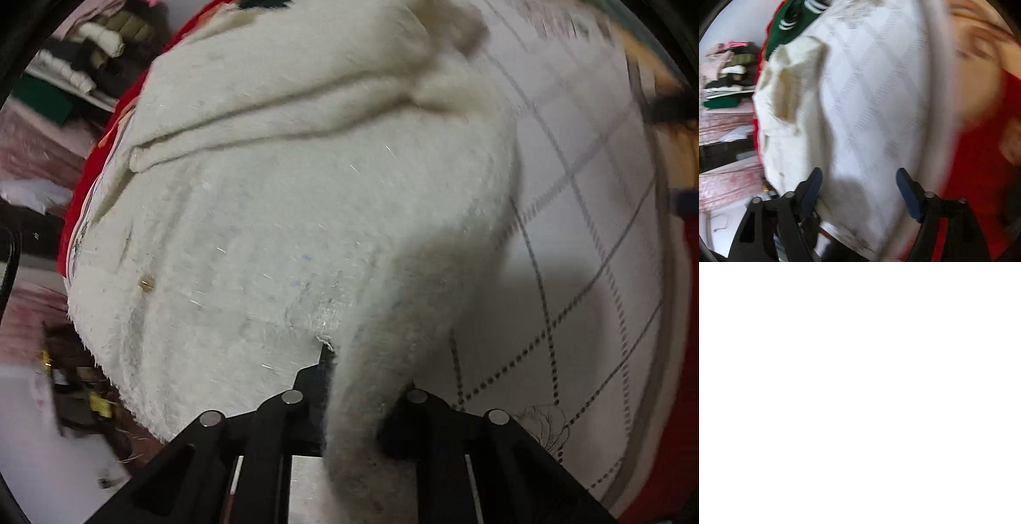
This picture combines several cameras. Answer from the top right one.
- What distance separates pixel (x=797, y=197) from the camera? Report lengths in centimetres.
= 6.9
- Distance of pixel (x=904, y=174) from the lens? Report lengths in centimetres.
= 9.5
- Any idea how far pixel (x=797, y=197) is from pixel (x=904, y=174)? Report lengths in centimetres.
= 8.5
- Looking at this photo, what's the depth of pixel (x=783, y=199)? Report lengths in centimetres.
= 6.2
